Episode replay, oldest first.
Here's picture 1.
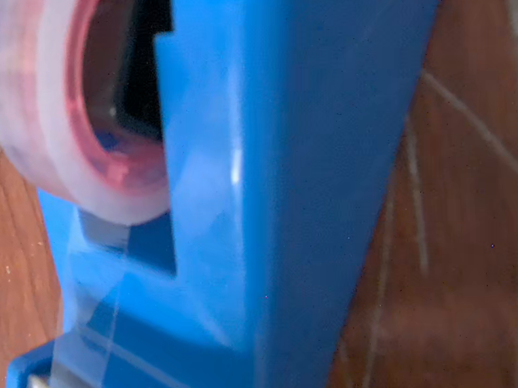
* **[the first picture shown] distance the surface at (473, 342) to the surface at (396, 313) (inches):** 0.4
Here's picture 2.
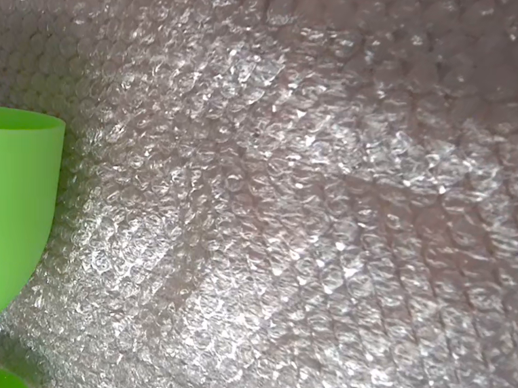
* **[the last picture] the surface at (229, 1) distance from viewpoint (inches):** 7.9
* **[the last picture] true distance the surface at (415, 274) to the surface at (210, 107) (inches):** 3.9
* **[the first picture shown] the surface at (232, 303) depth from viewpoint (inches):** 2.6
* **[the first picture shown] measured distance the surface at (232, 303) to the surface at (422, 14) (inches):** 1.9
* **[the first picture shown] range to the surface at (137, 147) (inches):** 2.5
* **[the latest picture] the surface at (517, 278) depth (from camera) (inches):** 7.6
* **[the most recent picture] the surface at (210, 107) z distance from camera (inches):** 8.2
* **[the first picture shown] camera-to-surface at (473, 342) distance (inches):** 3.4
